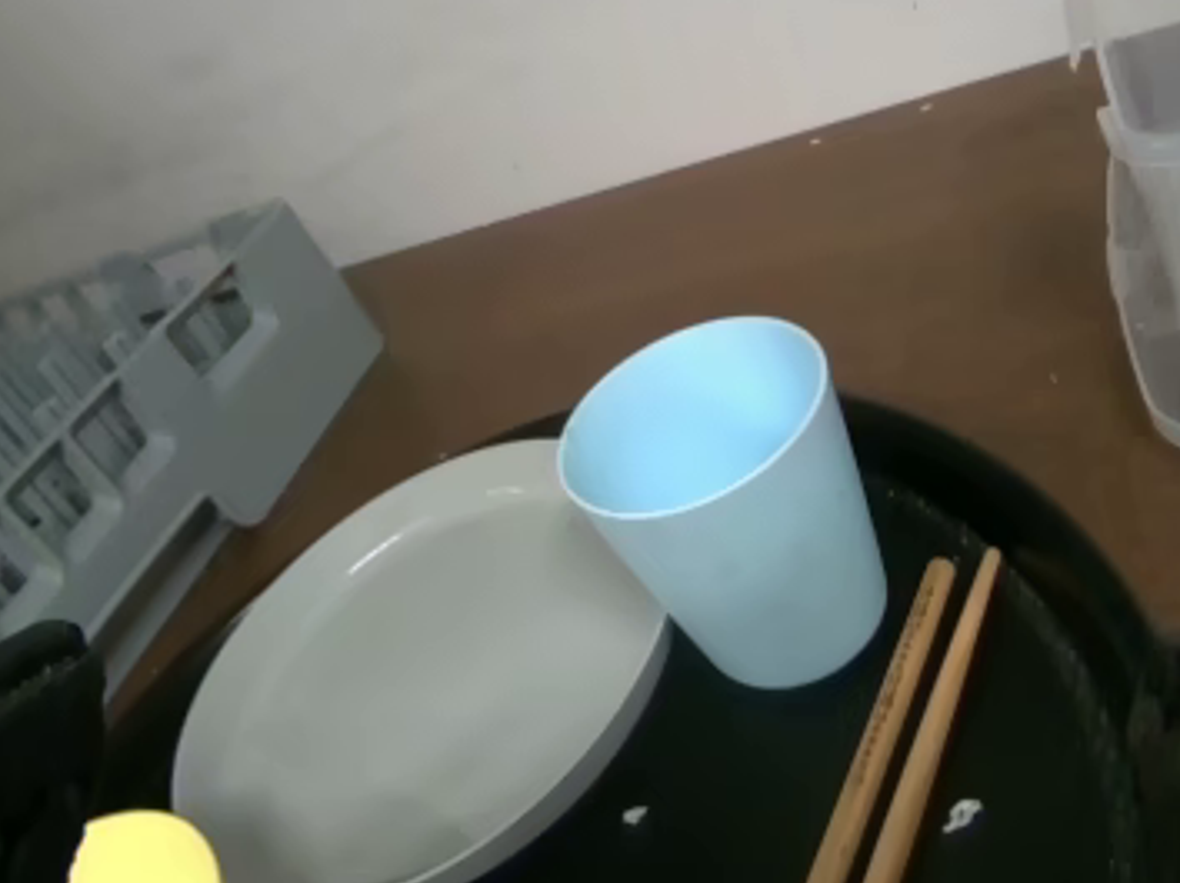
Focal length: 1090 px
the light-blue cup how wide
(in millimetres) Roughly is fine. roughly 66 mm
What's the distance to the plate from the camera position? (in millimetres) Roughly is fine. roughly 373 mm
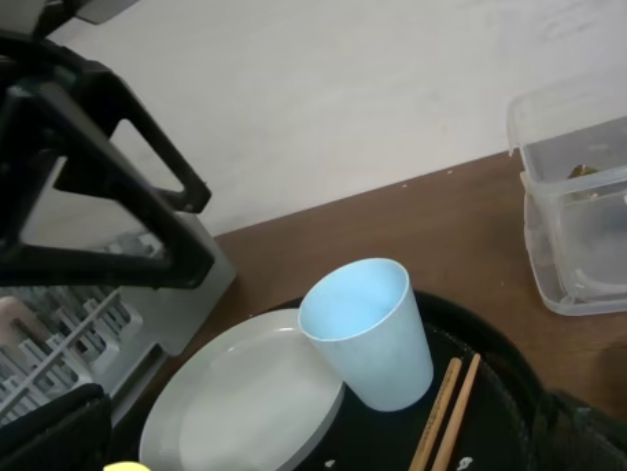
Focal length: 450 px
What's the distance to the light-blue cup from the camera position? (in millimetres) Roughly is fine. roughly 258 mm
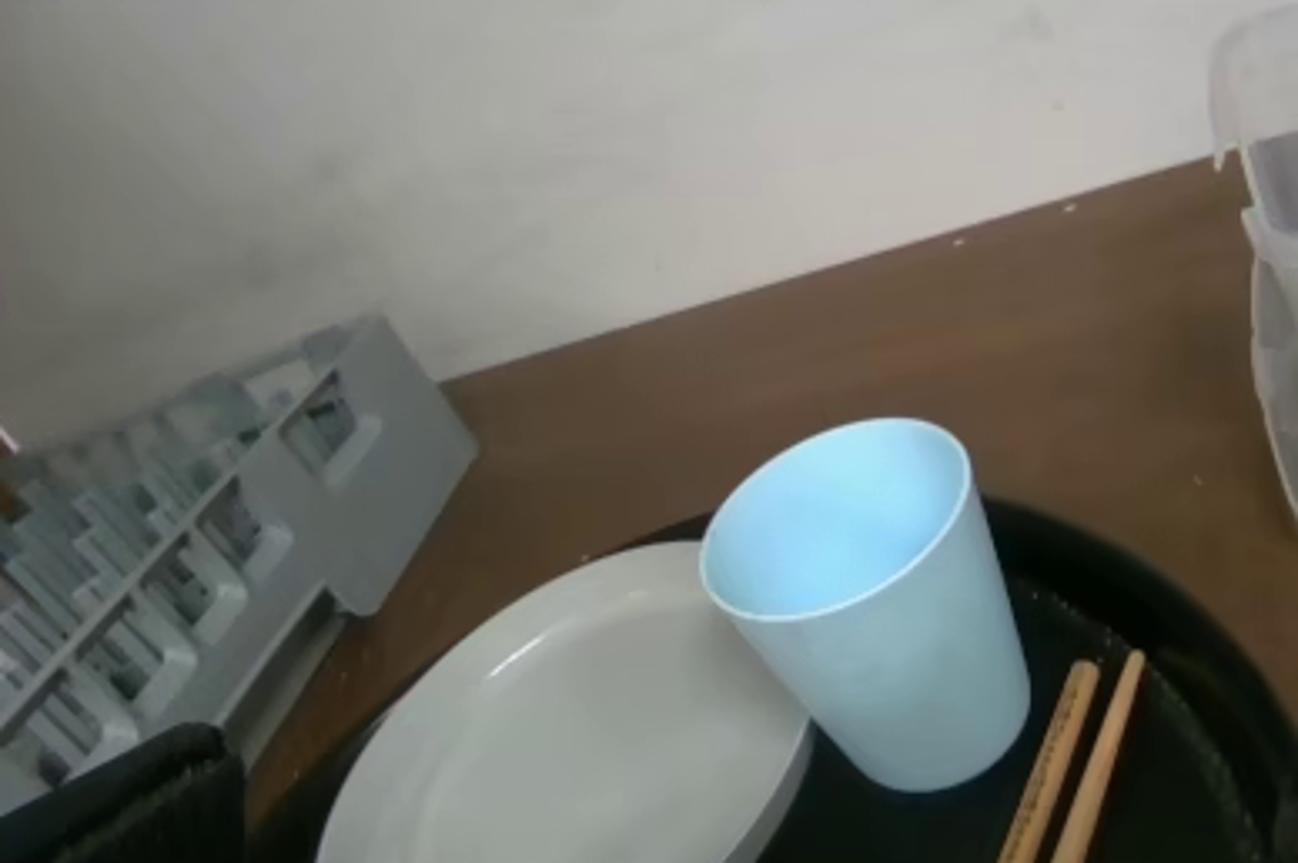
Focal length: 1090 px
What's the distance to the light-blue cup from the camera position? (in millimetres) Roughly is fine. roughly 321 mm
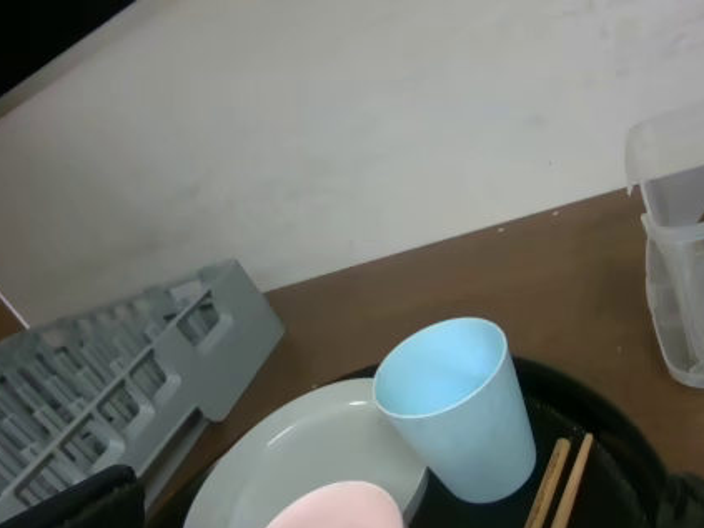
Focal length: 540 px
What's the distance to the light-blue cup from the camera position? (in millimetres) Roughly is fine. roughly 326 mm
